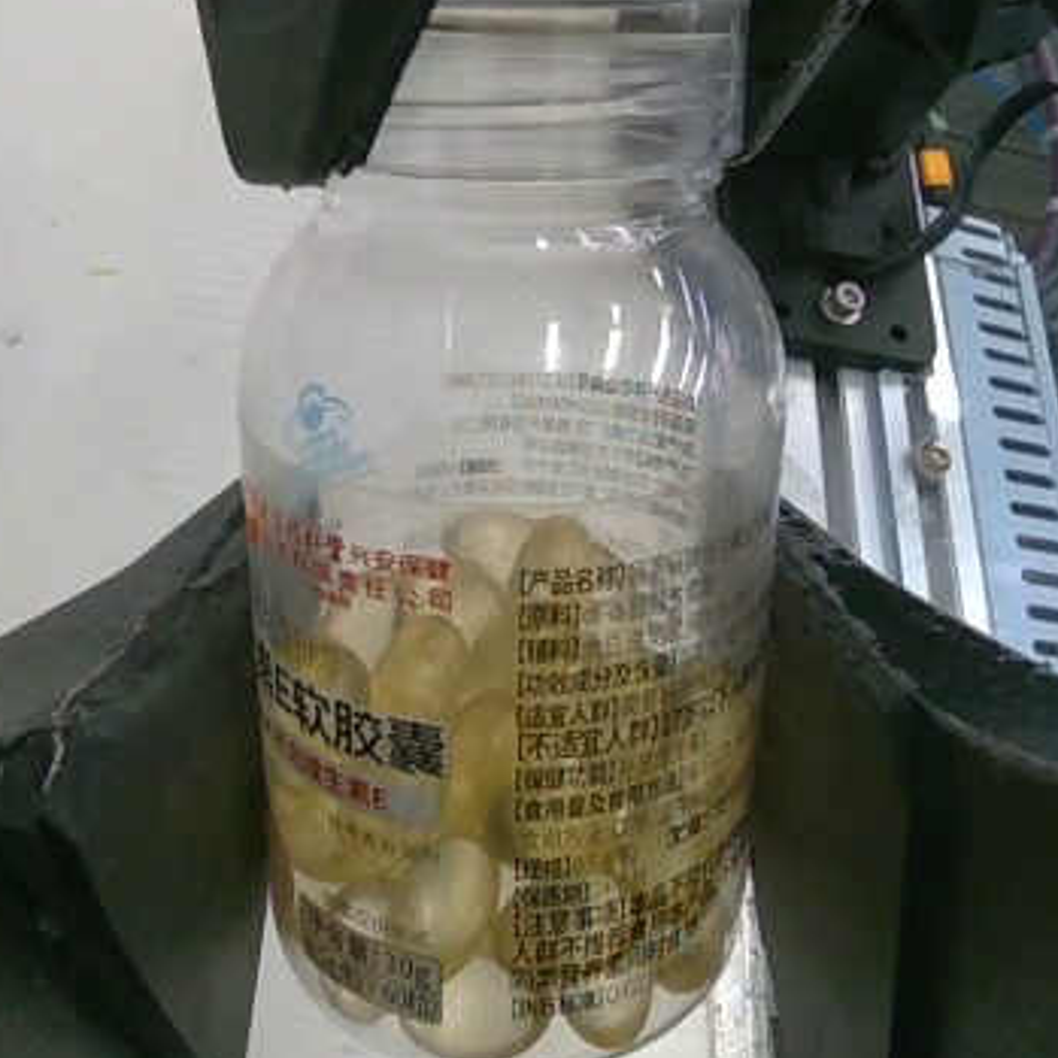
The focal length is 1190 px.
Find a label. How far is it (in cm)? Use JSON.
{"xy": [395, 977], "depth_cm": 10.4}
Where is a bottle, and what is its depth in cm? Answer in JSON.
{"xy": [516, 347], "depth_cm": 9.2}
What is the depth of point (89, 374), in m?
0.30
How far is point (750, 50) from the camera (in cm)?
10.9
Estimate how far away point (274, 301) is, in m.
0.10
